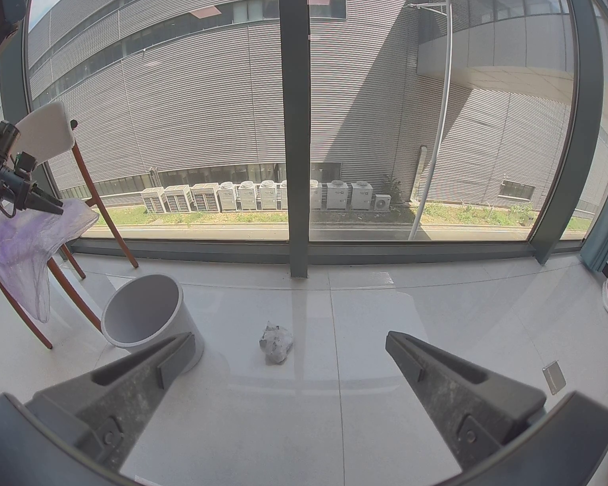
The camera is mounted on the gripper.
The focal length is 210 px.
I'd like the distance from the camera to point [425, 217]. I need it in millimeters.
839 mm
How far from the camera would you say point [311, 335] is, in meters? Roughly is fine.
0.61 m
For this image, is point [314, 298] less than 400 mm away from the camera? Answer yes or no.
no
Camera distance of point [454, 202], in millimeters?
792 mm
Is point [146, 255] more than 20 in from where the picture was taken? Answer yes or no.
yes
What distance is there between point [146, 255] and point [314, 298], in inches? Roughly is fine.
33 in
